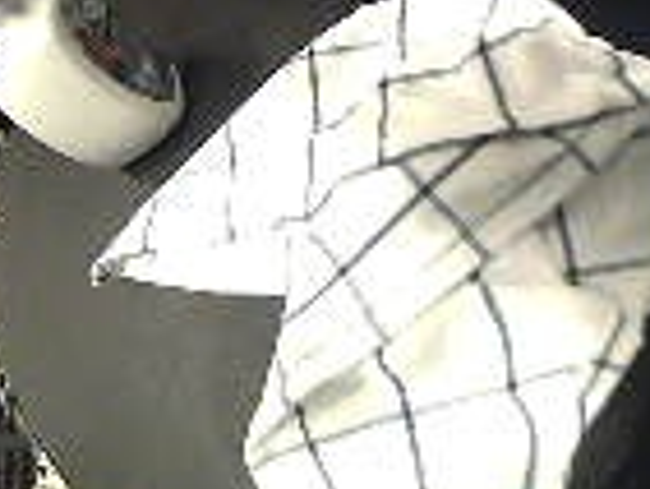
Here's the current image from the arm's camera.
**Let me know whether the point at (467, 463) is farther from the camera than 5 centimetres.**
Yes.

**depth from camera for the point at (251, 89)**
24.5 centimetres.

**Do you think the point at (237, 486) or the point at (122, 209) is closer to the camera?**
The point at (237, 486).

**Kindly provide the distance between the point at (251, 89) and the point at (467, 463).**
26.3 centimetres.

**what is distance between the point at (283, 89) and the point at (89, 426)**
28.9 centimetres.

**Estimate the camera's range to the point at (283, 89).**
20.9 centimetres.

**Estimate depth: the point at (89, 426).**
23.2 centimetres.

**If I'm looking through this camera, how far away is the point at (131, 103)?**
21.1 centimetres.

